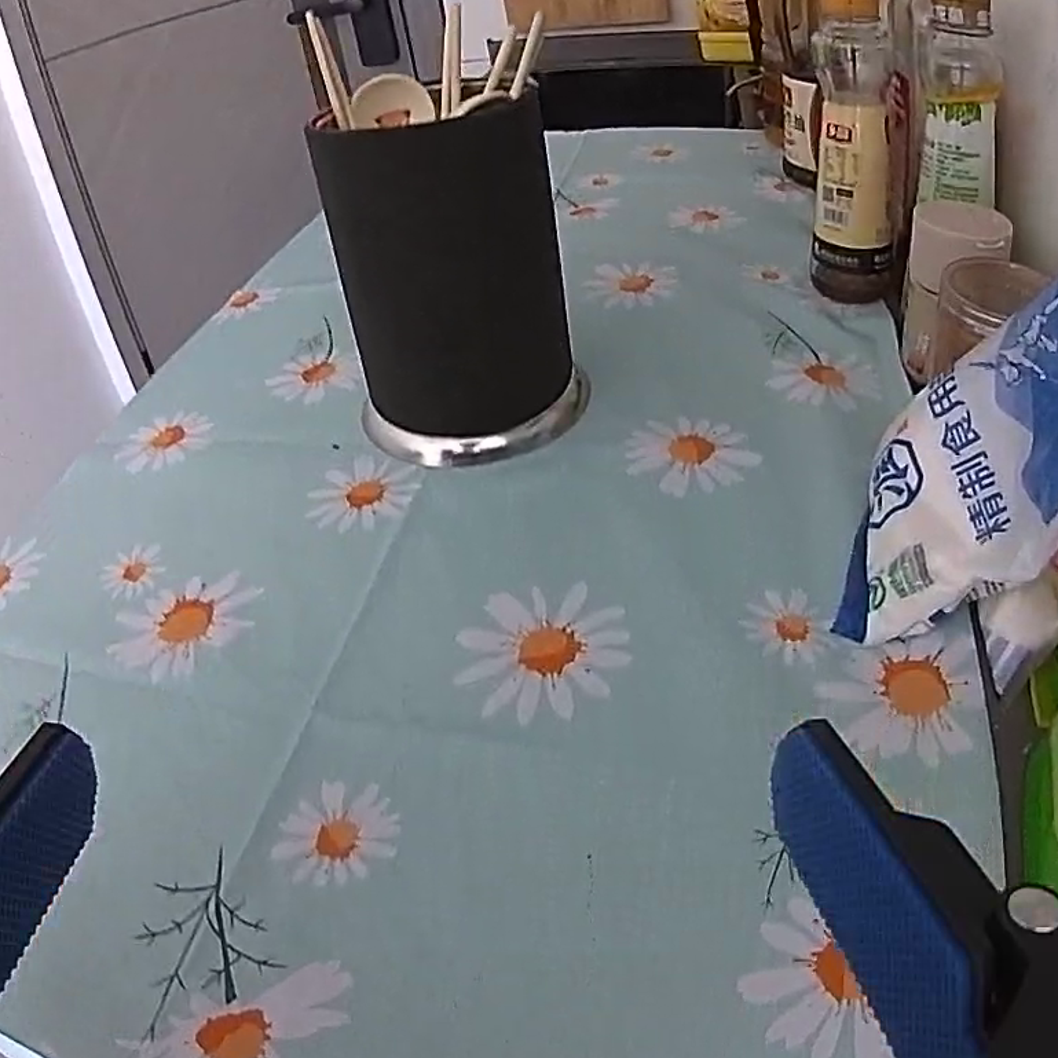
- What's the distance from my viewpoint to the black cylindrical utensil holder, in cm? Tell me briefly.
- Approximately 33.8 cm.
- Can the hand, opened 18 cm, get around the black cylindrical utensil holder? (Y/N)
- Y
